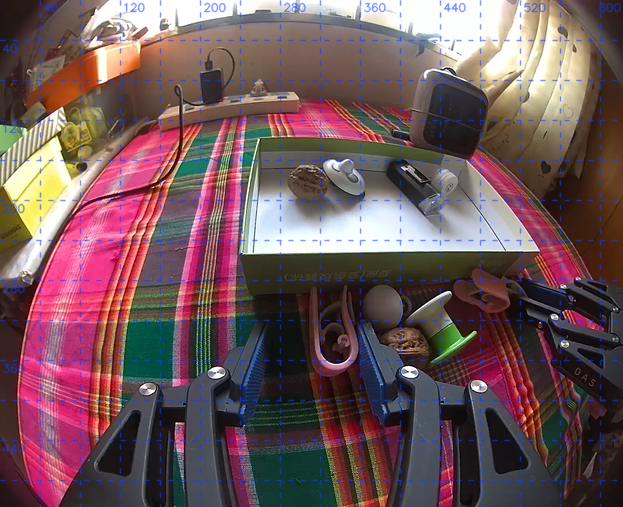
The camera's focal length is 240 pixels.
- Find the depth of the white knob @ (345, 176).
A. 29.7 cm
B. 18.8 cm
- B
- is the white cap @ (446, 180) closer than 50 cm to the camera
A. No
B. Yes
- B
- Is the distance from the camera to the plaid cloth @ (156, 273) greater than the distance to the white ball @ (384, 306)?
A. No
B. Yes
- B
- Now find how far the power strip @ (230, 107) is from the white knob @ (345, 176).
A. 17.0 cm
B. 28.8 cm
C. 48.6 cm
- B
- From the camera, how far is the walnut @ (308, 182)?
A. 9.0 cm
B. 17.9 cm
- B
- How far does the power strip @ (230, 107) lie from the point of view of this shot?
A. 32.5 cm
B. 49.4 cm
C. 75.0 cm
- A
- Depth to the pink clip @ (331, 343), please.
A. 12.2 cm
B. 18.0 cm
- A
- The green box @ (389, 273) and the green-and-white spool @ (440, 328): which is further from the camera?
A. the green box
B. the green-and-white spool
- A
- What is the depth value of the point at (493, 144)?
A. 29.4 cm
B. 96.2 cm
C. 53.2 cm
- C
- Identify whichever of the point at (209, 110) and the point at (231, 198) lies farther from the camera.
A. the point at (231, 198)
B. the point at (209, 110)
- B
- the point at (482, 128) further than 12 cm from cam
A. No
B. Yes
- B
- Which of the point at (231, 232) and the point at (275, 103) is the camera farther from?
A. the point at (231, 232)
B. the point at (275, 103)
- B
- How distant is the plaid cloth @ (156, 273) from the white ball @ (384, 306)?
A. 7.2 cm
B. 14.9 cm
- B
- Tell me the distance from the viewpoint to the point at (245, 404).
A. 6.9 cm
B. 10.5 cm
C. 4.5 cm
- A
